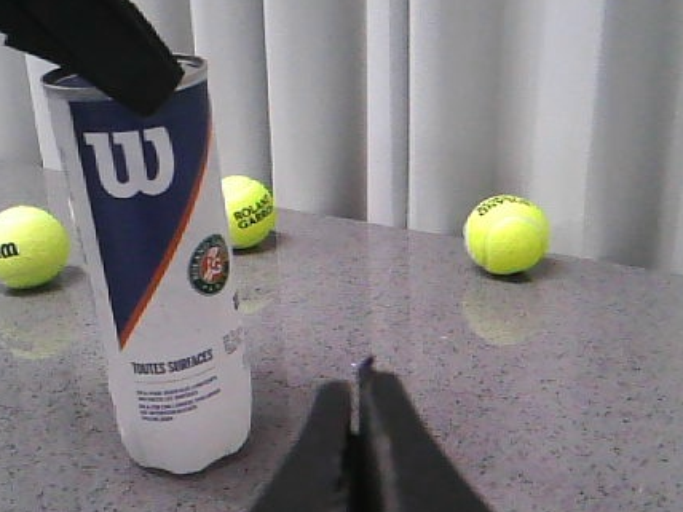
Q: Tell me how wide the can is.
A: 67 millimeters
B: 32 millimeters
A: A
Q: Which is nearest the camera out of the can and the Wilson ball near (23, 246)?
A: the can
B: the Wilson ball
A: A
